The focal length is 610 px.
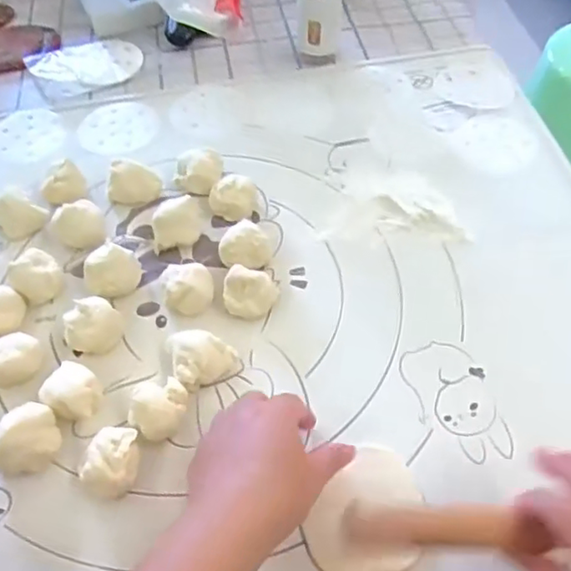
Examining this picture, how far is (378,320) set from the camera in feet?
1.652

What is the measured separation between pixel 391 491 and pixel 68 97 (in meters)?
0.550

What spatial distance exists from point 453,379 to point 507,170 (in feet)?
0.807

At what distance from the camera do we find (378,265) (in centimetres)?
53.4

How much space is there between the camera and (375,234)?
55.6 cm

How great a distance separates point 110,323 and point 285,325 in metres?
0.141

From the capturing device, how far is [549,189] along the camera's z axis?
0.585 metres

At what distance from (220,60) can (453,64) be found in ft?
0.899

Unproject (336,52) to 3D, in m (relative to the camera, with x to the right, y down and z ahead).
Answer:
(0.060, -0.276, 0.717)

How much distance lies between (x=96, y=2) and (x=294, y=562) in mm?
659

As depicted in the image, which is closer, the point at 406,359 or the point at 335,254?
the point at 406,359

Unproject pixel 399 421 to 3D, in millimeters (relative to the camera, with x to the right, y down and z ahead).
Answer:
(85, 102, 452)

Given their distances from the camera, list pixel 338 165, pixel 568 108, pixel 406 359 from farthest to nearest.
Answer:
pixel 568 108 > pixel 338 165 > pixel 406 359

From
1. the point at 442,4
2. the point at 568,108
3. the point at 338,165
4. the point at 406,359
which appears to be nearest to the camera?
the point at 406,359

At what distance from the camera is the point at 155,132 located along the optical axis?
652mm

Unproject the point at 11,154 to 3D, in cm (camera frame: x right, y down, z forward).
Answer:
(-28.5, -13.7, 63.2)

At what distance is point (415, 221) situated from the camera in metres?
0.556

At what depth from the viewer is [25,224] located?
555 mm

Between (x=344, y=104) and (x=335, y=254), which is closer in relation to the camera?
(x=335, y=254)

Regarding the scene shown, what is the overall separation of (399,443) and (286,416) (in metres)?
0.112

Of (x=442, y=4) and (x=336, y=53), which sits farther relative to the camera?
(x=442, y=4)

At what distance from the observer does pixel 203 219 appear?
1.872 feet

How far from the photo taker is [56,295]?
0.524 metres
